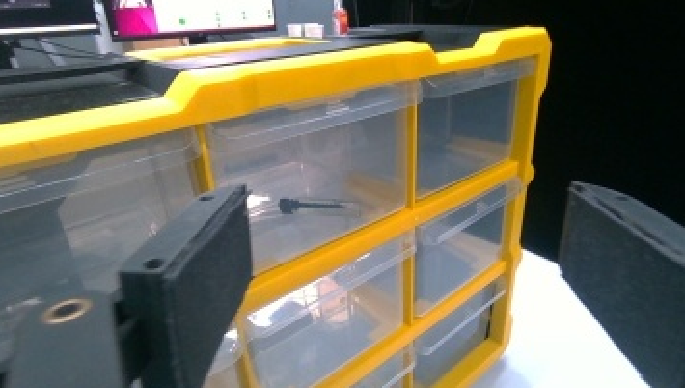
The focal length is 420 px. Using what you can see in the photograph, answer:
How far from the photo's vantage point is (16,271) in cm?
14.3

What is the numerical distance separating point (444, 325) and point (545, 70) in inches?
8.17

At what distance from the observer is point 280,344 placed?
0.763 feet

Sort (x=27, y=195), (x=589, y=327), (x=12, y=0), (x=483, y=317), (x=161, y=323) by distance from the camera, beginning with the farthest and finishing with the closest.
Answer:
(x=12, y=0) > (x=589, y=327) > (x=483, y=317) > (x=27, y=195) > (x=161, y=323)

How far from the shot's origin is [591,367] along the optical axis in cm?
39.9

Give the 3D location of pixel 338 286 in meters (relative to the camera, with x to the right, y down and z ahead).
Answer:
(-0.002, 0.051, 0.235)

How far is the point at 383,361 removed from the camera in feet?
0.945

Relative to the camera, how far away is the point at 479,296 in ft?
1.149

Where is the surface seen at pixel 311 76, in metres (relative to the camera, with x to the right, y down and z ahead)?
(-0.013, -0.051, 0.182)

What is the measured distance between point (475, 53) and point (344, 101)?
0.334 feet

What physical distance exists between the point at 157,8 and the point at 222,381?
5.182 ft

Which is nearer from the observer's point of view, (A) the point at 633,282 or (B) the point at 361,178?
(A) the point at 633,282

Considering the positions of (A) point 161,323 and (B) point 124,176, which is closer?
(A) point 161,323

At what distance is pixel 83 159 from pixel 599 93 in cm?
69.8

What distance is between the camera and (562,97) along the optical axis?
2.178ft

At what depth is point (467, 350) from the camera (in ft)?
1.290

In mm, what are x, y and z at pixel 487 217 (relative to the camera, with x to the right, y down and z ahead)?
(117, 19, 333)

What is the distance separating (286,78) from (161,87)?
0.051 m

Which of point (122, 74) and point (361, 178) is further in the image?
point (361, 178)

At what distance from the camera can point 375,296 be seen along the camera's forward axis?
273 mm

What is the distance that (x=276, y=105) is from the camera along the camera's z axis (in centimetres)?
17.4

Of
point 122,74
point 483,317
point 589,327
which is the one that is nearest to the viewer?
point 122,74
